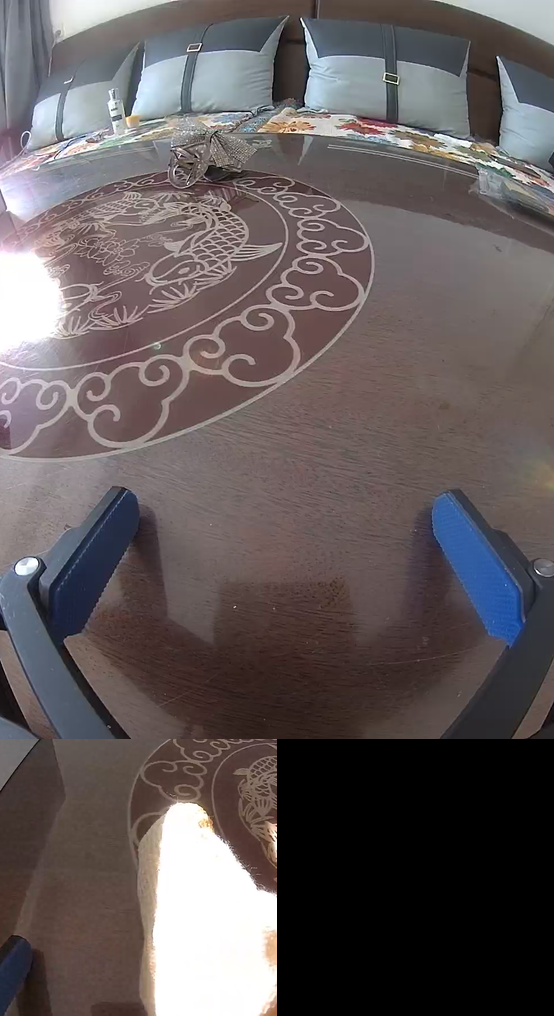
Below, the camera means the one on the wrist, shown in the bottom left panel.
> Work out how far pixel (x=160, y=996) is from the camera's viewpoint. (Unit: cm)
approx. 7.7cm
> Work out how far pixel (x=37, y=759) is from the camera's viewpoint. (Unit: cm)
approx. 20.1cm
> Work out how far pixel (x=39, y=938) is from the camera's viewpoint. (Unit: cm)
approx. 12.0cm
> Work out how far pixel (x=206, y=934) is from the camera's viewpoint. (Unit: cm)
approx. 7.7cm
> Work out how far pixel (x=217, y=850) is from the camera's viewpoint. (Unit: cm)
approx. 9.5cm
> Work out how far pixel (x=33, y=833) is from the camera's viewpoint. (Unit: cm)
approx. 15.5cm
